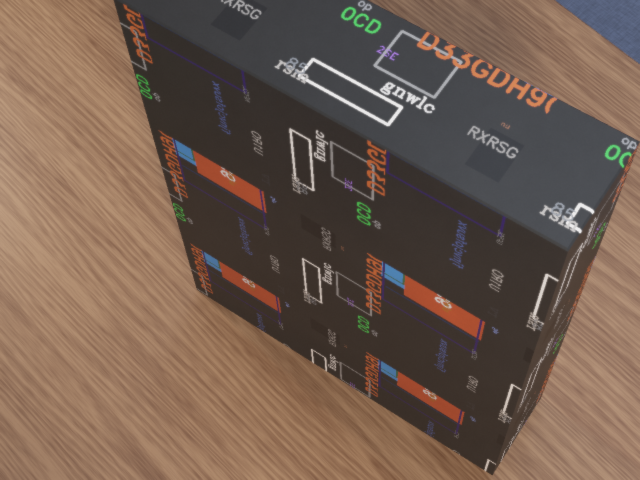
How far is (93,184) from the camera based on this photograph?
2.455 feet

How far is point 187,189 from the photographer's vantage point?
59.0 cm

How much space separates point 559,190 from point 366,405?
0.920 feet

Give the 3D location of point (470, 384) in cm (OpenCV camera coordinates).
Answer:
(7.1, 6.8, 56.9)

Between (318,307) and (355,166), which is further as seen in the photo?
(318,307)

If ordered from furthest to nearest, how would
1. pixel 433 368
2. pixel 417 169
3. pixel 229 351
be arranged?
pixel 229 351, pixel 433 368, pixel 417 169

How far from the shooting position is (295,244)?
56.2cm

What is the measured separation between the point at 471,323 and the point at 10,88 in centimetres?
40.1

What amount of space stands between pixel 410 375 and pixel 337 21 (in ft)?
0.702

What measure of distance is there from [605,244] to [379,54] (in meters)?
0.310

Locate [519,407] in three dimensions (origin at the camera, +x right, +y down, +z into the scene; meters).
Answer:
(0.095, 0.080, 0.579)

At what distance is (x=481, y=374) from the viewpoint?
551 millimetres

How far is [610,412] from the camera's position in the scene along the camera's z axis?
671 mm

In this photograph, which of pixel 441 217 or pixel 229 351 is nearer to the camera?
pixel 441 217

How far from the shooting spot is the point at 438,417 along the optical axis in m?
0.634

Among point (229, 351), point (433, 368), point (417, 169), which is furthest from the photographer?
point (229, 351)

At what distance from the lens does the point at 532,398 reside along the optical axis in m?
0.621

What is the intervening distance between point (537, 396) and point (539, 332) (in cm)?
17.4

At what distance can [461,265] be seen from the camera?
474 millimetres

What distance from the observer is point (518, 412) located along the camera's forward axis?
1.933 feet

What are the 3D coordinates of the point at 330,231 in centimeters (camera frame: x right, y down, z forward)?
(0.5, -0.4, 52.5)

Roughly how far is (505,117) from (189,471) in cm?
31.3

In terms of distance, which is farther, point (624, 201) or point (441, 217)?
point (624, 201)
